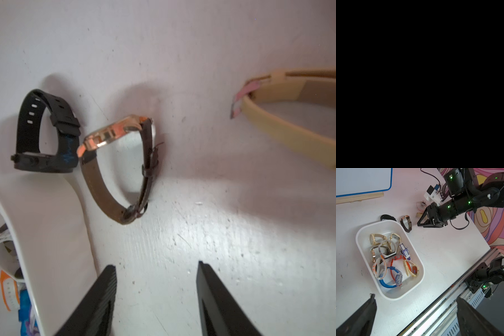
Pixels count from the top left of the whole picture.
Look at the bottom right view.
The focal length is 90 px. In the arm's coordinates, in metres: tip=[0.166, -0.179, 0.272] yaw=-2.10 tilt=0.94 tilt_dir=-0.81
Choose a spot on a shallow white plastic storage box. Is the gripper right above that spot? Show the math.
Shallow white plastic storage box: pixel (396, 296)
Spot straight below the gripper: (390, 298)
Gap right in the image ~ 0.019 m
Gap up in the image ~ 0.004 m
Image right, in the arm's axes = (cos(yaw), sin(yaw)) = (cos(-2.10), sin(-2.10)) = (-0.505, -0.863)
Image up, in the arm's axes = (-sin(yaw), cos(yaw)) = (0.863, -0.505)
Move = gap right * image right + gap up * image up = 0.019 * (-0.505, -0.863) + 0.004 * (0.863, -0.505) = (-0.006, -0.018) m
New position = tip + move = (0.166, -0.179) + (-0.006, -0.018) = (0.160, -0.197) m
Length of the move = sqrt((-0.006)**2 + (-0.018)**2) = 0.019 m
Lined up (within 0.02 m)? 0.019 < 0.02, so yes
